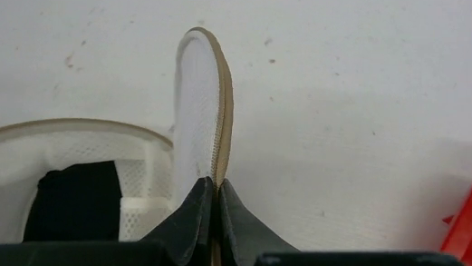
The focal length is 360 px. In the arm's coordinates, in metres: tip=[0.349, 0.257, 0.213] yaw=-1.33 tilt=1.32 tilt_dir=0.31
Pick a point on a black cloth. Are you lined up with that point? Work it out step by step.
Black cloth: at (76, 204)
Going straight down, the gripper lands at: (214, 180)
Offset right in the picture ≈ -0.164 m
Offset up in the picture ≈ 0.031 m (as if seen from straight overhead; perspective puts the point's pixel below the landing spot)
Picture right, in the arm's axes = (cos(yaw), sin(yaw)) = (cos(-1.33), sin(-1.33)) = (0.238, -0.971)
Picture up, in the arm's axes = (-sin(yaw), cos(yaw)) = (0.971, 0.238)
Move = offset right * picture right + offset up * picture up = -0.164 * (0.238, -0.971) + 0.031 * (0.971, 0.238) = (-0.009, 0.167) m
New position = tip + move = (0.349, 0.257) + (-0.009, 0.167) = (0.340, 0.424) m
Distance to move = sqrt((-0.009)^2 + 0.167^2) = 0.167 m
Lined up (within 0.02 m)? 0.167 >= 0.02, so no
